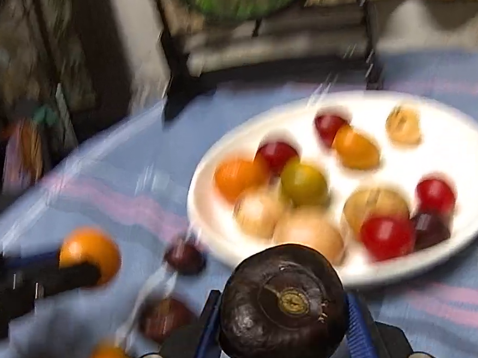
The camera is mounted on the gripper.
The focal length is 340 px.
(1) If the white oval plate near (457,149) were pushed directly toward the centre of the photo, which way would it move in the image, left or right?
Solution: Left
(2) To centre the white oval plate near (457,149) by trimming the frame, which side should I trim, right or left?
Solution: Left
